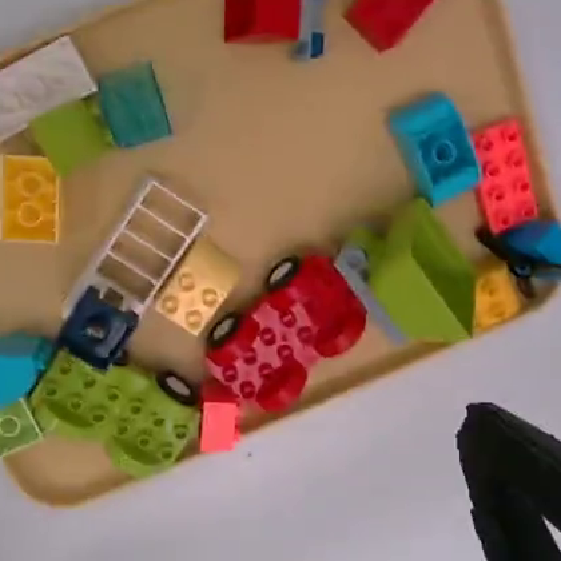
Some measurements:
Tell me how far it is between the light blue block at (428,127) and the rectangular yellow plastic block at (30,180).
Around 0.230 metres.
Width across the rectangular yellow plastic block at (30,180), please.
0.032 metres wide.
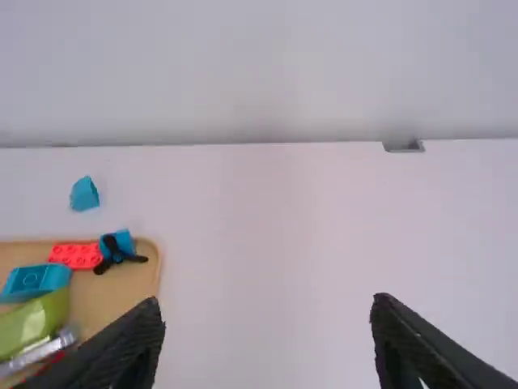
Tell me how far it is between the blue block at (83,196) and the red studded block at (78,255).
Around 0.090 metres.
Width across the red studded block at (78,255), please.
0.030 metres wide.
